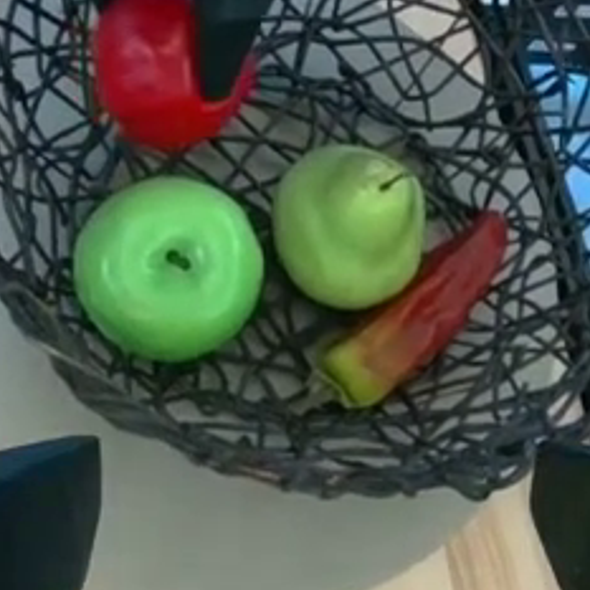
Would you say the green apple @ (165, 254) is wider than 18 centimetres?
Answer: no
